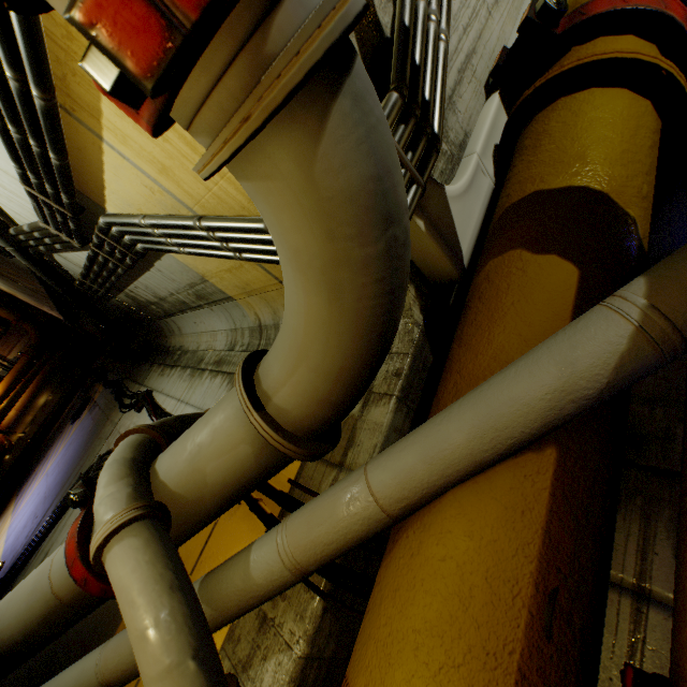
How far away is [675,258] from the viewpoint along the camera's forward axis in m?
0.98

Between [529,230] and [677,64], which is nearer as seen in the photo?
[529,230]

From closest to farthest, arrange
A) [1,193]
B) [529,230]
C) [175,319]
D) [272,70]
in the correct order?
[272,70] < [529,230] < [1,193] < [175,319]

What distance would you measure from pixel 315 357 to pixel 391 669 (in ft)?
3.36

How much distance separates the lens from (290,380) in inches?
57.2

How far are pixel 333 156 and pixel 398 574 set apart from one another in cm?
135

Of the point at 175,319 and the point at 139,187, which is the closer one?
the point at 139,187

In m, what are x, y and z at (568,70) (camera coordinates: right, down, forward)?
(1.22, -1.48, 1.86)

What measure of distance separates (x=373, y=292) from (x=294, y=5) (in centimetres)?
75

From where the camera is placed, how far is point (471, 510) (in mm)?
1140

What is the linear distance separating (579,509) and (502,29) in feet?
11.3

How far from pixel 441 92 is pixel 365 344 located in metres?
1.57

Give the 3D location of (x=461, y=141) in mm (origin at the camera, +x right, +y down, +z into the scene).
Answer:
(784, -1350, 2291)

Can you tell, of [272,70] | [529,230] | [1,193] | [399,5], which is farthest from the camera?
[1,193]

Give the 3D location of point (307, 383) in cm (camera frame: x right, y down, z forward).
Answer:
(-15, 17, 143)

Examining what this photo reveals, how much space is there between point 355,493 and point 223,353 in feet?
11.2

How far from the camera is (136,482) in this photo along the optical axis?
5.67 ft

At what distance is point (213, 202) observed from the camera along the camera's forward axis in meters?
2.22

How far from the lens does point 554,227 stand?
153 cm

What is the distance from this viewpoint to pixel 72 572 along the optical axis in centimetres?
196

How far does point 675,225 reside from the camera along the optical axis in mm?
1868

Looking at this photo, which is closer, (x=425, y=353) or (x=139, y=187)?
(x=425, y=353)

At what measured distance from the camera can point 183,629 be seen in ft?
4.25
